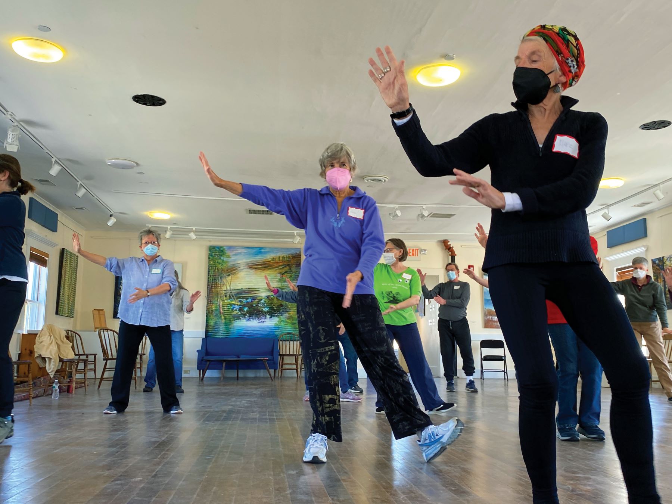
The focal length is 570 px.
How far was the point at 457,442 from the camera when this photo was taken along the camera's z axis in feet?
10.6

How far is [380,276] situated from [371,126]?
2.19 meters

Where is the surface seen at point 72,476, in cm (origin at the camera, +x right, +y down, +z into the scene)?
(-105, 89, 225)

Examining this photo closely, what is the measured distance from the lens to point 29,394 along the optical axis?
222 inches

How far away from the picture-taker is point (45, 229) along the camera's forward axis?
31.3 feet

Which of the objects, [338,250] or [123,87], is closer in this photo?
[338,250]

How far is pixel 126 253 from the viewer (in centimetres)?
1198

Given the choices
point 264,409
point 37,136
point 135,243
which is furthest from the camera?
point 135,243

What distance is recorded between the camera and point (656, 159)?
7.26m

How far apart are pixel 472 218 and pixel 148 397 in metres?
6.81

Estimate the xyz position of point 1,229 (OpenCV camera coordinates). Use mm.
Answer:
(-1841, -122, 3117)

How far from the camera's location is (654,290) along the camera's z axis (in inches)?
258

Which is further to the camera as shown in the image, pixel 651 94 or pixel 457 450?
pixel 651 94

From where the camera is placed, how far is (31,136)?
6520 mm

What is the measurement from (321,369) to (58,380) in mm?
5599

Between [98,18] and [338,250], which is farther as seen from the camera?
[98,18]

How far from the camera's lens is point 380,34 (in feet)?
14.3

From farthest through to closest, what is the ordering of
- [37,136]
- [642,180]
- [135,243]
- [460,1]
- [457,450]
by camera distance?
[135,243]
[642,180]
[37,136]
[460,1]
[457,450]

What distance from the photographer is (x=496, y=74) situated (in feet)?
16.5

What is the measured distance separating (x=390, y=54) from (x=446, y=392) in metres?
6.23

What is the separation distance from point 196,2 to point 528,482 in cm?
362

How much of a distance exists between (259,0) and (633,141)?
4857mm

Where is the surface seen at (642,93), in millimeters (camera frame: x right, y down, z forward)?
(2932, -1518, 5410)
